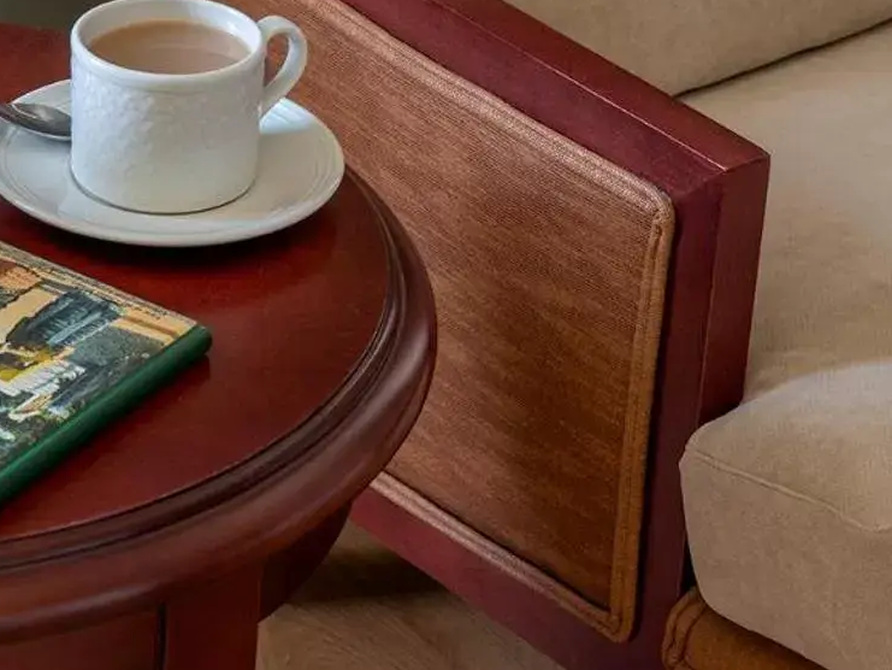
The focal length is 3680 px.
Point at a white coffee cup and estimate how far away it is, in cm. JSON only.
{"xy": [172, 106], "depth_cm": 150.2}
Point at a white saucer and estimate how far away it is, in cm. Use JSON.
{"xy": [240, 219], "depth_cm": 152.1}
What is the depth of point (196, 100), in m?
1.501
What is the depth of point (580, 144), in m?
1.666
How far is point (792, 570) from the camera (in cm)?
161.2
